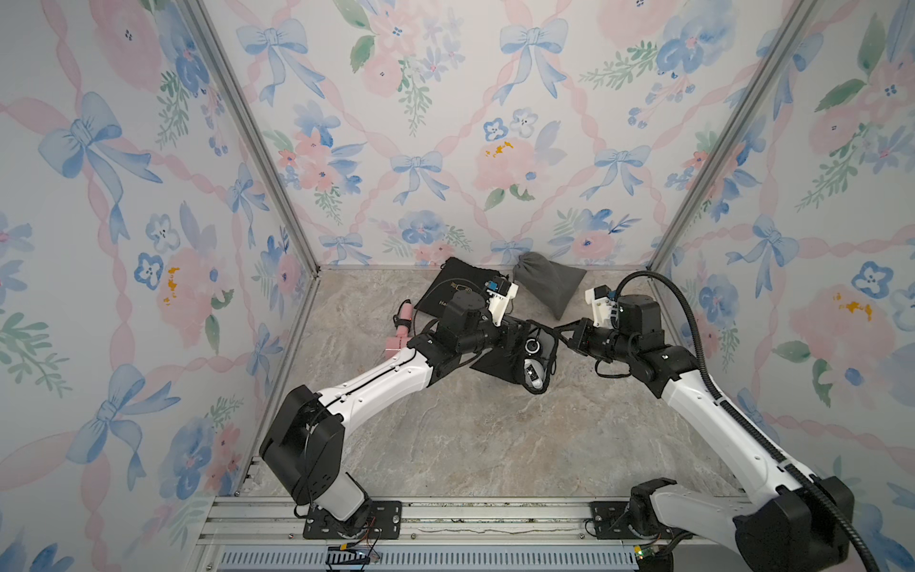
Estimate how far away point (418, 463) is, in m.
0.83
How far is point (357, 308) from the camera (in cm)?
112.0
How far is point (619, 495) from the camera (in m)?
0.80
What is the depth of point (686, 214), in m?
1.06
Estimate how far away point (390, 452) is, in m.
0.85
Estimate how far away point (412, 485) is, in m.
0.80
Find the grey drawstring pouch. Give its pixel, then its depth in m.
(532, 270), 1.127 m
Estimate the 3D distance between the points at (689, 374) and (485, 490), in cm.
49.9
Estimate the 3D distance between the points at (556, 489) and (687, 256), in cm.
79.9
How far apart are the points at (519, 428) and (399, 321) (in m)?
0.45
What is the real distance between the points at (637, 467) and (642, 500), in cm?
17.7
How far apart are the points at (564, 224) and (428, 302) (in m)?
0.50
